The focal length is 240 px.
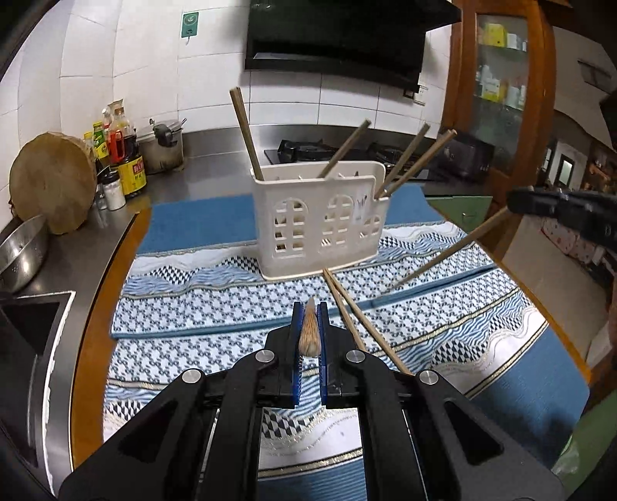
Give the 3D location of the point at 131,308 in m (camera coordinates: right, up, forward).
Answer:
(-0.250, -0.082, 0.254)

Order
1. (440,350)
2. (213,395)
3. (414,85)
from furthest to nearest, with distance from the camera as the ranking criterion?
(414,85), (440,350), (213,395)

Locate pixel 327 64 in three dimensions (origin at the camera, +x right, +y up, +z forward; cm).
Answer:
(7.4, 82.1, 82.5)

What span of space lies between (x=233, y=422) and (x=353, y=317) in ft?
0.828

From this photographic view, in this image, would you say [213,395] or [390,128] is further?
[390,128]

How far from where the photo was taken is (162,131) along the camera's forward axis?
599 mm

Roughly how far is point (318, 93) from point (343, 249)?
0.957 metres

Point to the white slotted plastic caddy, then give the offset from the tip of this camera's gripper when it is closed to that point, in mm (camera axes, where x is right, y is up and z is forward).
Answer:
(320, 227), offset (12, 62, 170)

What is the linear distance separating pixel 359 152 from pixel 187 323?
1.067 metres

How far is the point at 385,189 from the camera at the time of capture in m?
0.318

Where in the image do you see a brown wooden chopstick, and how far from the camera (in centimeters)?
[309,332], 9.6 centimeters

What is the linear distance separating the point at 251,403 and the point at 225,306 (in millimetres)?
242

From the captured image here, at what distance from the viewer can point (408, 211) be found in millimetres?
523

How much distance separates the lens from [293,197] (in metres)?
0.261

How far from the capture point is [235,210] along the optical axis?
0.467 meters

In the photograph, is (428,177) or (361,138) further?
(361,138)

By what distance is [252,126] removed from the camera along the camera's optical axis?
940 millimetres

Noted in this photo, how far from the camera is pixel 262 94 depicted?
87.8cm

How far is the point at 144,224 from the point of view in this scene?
1.446ft
